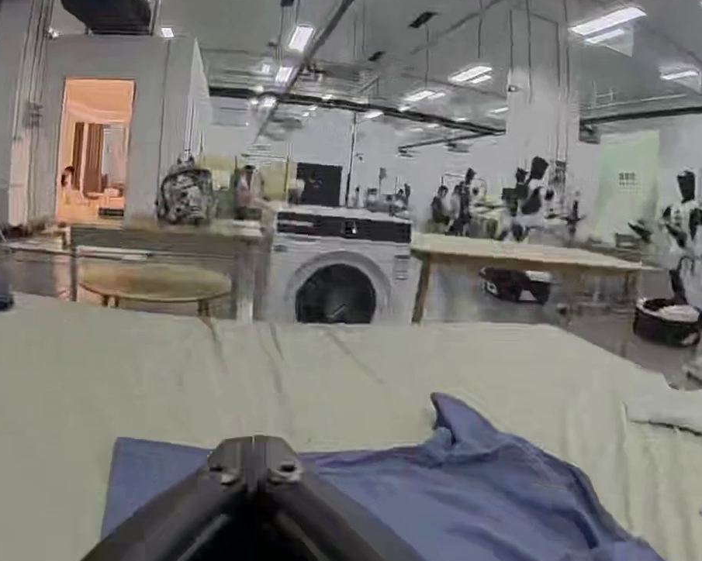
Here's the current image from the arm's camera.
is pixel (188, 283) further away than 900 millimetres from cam Yes
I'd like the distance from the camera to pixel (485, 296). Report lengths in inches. 202.0 inches
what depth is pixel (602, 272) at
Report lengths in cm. 223.8 centimetres
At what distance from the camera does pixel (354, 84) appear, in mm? 8686 millimetres
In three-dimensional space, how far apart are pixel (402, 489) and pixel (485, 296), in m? 4.808 metres
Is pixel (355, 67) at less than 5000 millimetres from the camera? No
